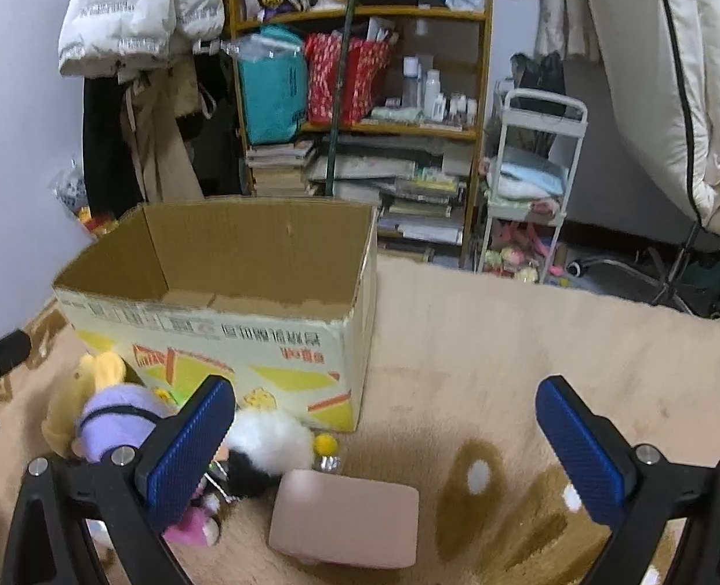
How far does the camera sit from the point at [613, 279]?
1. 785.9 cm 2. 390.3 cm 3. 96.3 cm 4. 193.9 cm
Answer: 3
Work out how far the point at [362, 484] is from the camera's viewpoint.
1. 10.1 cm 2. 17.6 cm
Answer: 2
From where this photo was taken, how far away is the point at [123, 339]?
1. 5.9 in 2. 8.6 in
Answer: 2
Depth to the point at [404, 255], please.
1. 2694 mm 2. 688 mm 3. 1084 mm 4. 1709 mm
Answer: 3
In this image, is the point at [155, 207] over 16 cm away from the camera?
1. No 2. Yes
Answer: 2
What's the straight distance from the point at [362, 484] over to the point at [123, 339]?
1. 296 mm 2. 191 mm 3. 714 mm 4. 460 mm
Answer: 2
